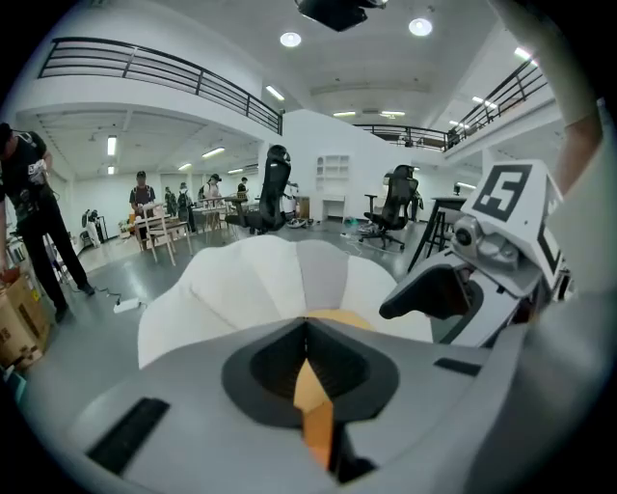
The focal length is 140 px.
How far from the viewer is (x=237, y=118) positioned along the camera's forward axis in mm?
2595

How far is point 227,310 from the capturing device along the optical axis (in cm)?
37.1

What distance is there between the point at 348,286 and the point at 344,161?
13.507ft

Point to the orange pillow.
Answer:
(313, 410)

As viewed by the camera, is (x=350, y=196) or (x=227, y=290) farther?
(x=350, y=196)

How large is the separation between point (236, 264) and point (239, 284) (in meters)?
0.069

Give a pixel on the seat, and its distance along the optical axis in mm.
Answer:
(259, 281), 496 mm

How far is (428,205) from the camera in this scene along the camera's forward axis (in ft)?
16.154

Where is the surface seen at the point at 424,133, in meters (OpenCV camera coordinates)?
(4.320, -4.181, 3.675)

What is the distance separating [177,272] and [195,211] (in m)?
1.956

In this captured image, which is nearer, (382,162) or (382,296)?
(382,296)

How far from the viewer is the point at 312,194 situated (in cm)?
393.0

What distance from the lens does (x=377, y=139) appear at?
3252 mm

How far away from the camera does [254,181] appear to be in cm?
660.2

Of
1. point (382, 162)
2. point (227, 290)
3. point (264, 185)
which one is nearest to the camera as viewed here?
point (227, 290)

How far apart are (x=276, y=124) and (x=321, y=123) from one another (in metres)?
1.619

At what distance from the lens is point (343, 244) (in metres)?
2.101

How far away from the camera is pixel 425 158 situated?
389.5cm

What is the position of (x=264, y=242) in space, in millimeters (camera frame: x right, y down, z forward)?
(-175, -17, 579)
